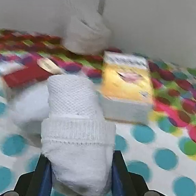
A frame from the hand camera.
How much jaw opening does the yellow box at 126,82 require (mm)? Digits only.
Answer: 55
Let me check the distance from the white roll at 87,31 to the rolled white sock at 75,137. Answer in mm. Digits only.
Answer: 201
